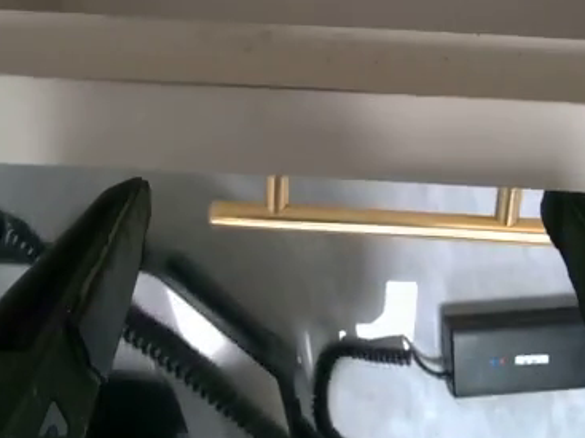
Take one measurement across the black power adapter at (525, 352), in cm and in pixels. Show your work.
Physical size ≈ 12.6 cm
Endpoints: (521, 299), (528, 391)
Size in pixels = √((528 − 521)² + (391 − 299)²) = 92 px
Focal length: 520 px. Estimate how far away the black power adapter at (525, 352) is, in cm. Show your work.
Depth = focal length × physical size / size in pixels = 520 × 12.6 / 92 = 71.2 cm
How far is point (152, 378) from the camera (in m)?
0.471
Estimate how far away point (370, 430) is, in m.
0.790
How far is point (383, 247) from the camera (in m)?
0.709
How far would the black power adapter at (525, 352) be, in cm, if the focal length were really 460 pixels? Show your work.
Depth = focal length × physical size / size in pixels = 460 × 12.6 / 92 = 63.0 cm
